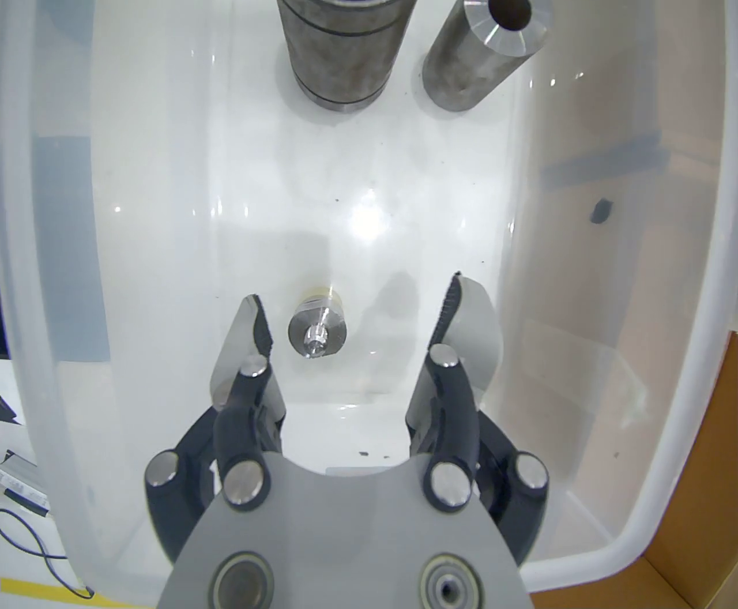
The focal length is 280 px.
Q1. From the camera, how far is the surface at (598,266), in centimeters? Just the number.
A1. 11.1

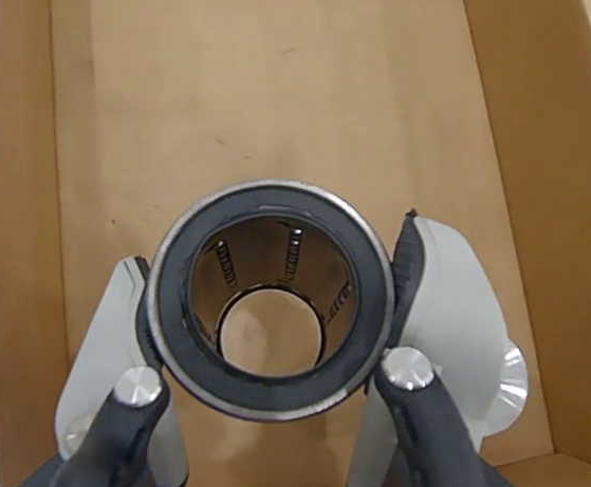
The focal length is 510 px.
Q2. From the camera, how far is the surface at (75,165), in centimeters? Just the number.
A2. 22.0

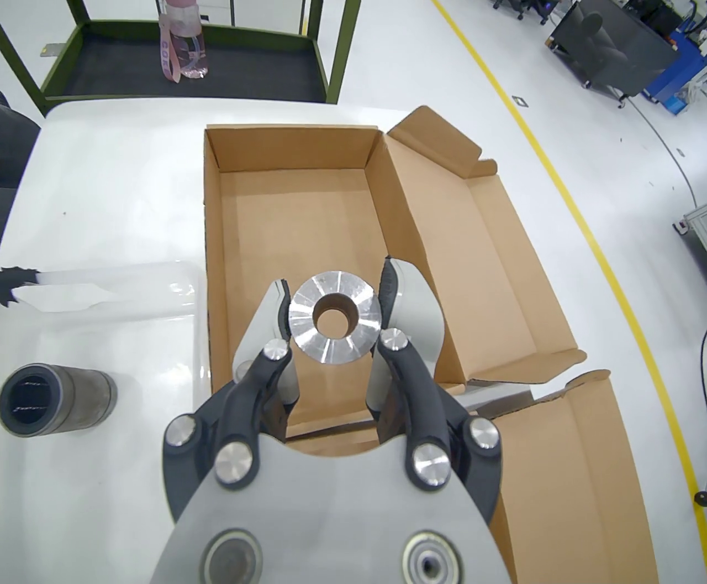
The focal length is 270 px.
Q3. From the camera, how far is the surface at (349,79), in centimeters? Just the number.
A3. 144.8

